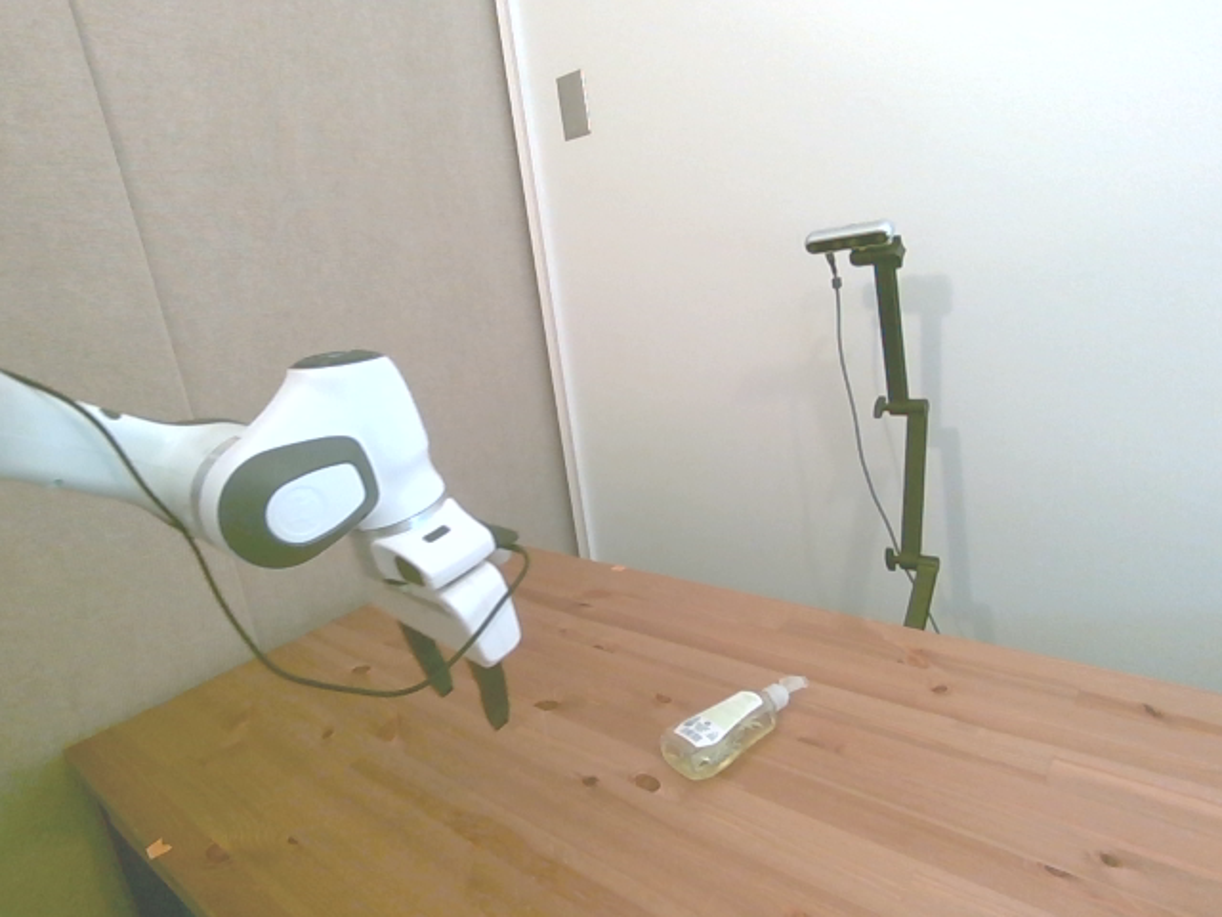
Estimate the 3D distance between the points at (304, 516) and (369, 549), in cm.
9.0
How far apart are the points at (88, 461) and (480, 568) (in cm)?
28.0
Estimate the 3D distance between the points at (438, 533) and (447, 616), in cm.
7.0
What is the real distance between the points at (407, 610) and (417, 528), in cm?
11.0
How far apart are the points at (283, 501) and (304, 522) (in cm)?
2.1
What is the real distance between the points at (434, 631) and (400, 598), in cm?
4.9
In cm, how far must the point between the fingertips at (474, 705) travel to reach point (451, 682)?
4.1
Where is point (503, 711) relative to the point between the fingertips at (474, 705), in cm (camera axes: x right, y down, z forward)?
3.2, -0.7, -3.8
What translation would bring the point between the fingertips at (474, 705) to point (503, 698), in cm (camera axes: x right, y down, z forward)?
3.3, -2.1, -4.3
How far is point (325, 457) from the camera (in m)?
0.520
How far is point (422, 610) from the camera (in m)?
0.640
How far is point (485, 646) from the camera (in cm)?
58.4
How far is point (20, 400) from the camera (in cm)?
47.0
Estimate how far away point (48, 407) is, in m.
0.497
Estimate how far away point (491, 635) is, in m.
0.587
